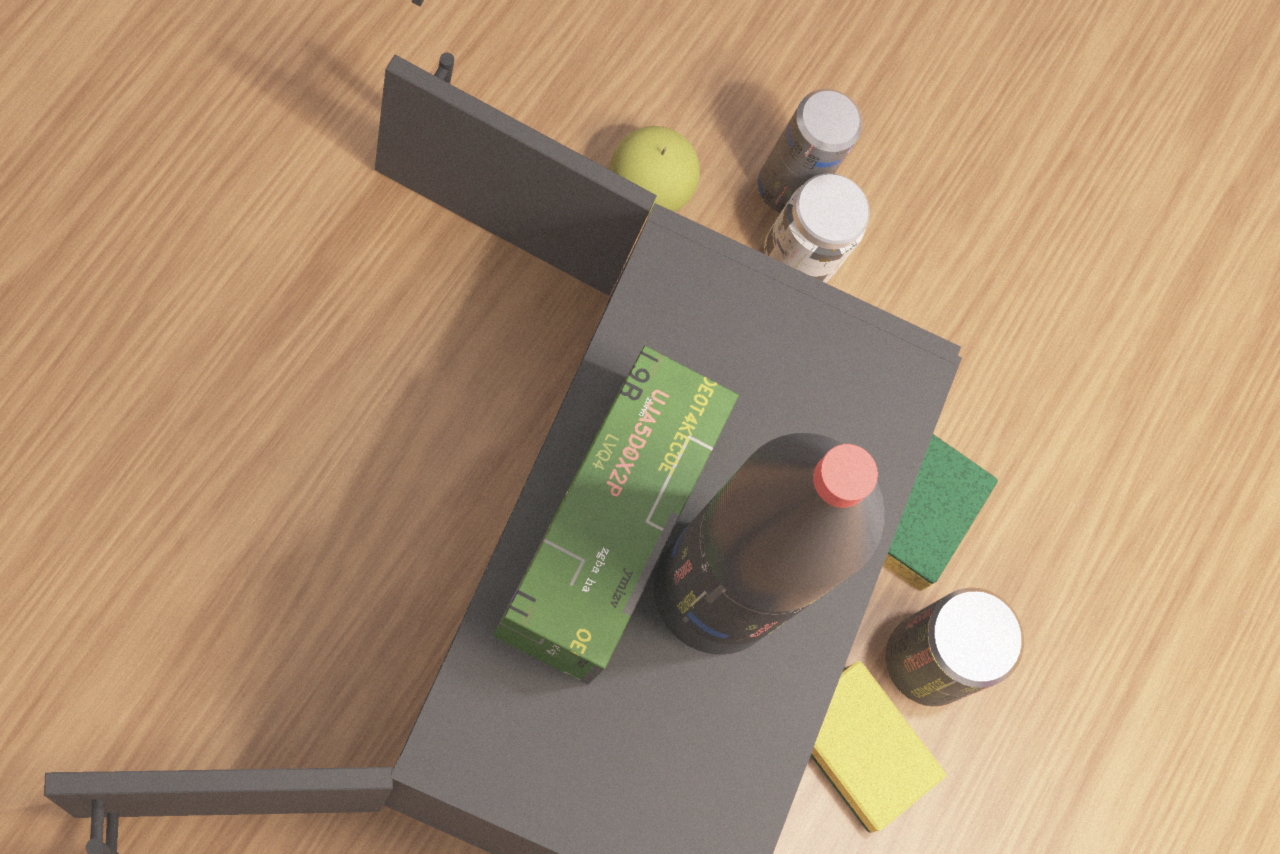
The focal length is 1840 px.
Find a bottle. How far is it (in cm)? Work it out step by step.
Location: (770, 542)
Endpoints: (718, 491), (822, 595)
Size in the image = √((822 - 718)² + (595 - 491)²) = 147 px
Actual size ≈ 8.4 cm
Distance from the camera = focal length · actual size / size in the image = 1840 · 8.4 / 147 = 105.1 cm
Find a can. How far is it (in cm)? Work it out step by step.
Location: (955, 647)
Endpoints: (932, 603), (976, 692)
Size in the image = √((976 - 932)² + (692 - 603)²) = 99 px
Actual size ≈ 7.2 cm
Distance from the camera = focal length · actual size / size in the image = 1840 · 7.2 / 99 = 133.8 cm
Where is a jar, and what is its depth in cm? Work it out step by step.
Location: (819, 226)
Endpoints: (787, 204), (854, 247)
Size in the image = √((854 - 787)² + (247 - 204)²) = 80 px
Actual size ≈ 6.2 cm
Distance from the camera = focal length · actual size / size in the image = 1840 · 6.2 / 80 = 142.6 cm
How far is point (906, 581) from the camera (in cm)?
146.0
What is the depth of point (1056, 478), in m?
1.512
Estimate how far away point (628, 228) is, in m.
1.357
